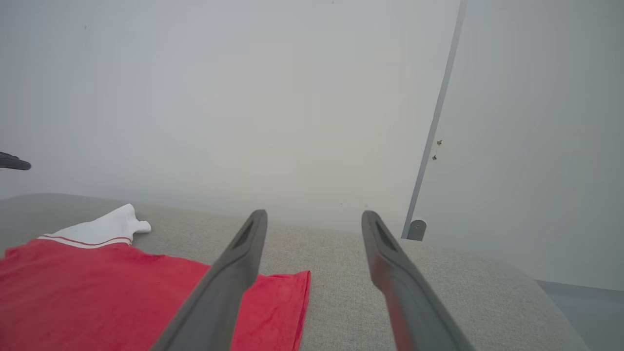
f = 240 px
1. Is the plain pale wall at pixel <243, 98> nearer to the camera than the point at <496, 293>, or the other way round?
the point at <496, 293>
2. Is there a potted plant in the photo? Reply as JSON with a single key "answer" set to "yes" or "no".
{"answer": "no"}
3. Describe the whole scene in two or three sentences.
Two dark gripper fingers reach in from the bottom of the view over a speckled grey surface. Red fabric lies on the left, with a piece of white fabric just behind it. A plain pale wall with a thin grey strip running up it fills the background.
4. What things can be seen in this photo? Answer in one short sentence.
A red cloth, a white cloth, a speckled grey surface, a pale wall and two gripper fingers are in view.
